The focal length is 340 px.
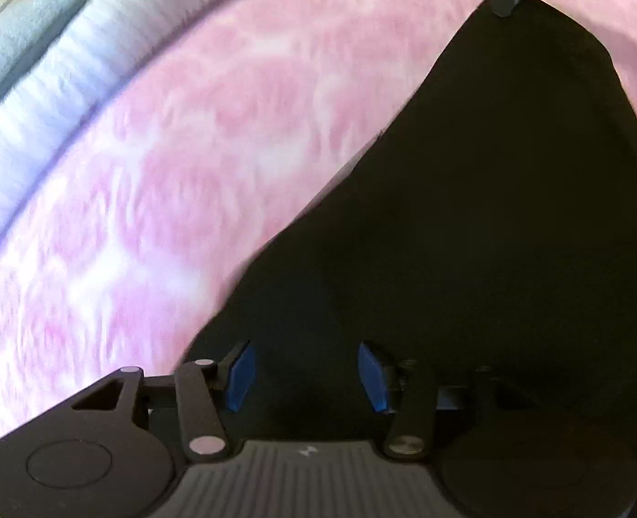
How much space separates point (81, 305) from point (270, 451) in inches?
11.01

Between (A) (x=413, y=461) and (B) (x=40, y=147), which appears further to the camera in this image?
(B) (x=40, y=147)

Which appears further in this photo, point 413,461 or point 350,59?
point 350,59

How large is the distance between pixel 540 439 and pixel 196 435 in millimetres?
73

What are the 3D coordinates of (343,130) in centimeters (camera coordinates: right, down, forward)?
(1.9, -9.6, 24.2)

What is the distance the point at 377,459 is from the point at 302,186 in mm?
200

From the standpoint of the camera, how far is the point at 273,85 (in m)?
0.274

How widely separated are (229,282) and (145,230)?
0.099 m

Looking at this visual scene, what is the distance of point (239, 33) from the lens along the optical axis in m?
0.316

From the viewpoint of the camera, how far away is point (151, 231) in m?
0.258

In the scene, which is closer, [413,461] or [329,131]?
[413,461]

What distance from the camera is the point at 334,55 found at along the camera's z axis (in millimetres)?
271

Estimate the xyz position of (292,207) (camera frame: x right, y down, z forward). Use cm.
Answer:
(-1.8, -3.5, 23.1)

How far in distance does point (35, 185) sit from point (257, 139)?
292 millimetres

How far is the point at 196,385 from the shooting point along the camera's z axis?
84mm

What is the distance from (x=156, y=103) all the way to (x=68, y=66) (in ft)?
0.386

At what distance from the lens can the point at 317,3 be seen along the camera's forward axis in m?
0.308

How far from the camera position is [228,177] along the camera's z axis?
9.99 inches

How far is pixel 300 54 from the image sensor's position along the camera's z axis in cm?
28.1

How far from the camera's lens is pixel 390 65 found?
25.0 centimetres

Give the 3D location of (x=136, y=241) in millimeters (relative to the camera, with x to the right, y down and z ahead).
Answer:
(-153, -16, 259)
